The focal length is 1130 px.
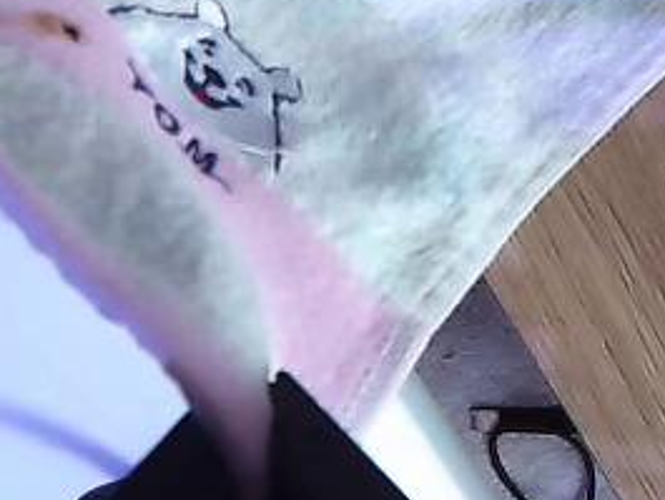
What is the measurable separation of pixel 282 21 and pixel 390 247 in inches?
1.83

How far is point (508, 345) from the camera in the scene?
244mm

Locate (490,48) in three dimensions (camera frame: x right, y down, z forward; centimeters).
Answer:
(2.9, -3.7, 20.8)

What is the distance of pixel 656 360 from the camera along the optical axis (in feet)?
0.781

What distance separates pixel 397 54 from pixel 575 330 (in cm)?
7.1

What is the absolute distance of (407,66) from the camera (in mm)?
208

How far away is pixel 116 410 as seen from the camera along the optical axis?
25.7 centimetres

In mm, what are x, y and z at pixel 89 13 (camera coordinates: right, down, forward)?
(-44, -43, 202)

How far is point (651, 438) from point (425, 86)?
9.1 centimetres

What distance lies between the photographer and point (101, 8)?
203 mm

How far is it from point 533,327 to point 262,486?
13.4 cm

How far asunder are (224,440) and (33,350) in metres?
0.153

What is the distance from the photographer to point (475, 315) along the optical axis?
0.241 m

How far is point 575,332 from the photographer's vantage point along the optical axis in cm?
23.9

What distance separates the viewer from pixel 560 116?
0.213 meters

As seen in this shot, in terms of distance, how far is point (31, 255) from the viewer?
0.801 ft

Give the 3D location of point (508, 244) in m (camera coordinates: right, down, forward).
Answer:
(0.035, -0.001, 0.234)

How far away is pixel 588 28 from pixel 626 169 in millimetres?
31
